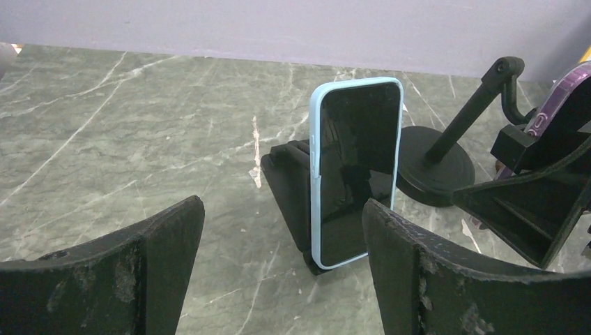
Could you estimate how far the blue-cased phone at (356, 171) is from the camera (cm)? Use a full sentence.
The image puts the blue-cased phone at (356, 171) at a depth of 22.7 cm.
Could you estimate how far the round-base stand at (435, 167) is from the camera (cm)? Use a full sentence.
The image puts the round-base stand at (435, 167) at a depth of 35.3 cm.
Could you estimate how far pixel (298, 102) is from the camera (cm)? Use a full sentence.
The image puts pixel (298, 102) at a depth of 40.4 cm.
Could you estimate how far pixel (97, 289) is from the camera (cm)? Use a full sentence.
The image puts pixel (97, 289) at a depth of 7.0 cm.
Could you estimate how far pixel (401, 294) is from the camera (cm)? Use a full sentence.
The image puts pixel (401, 294) at a depth of 9.6 cm.
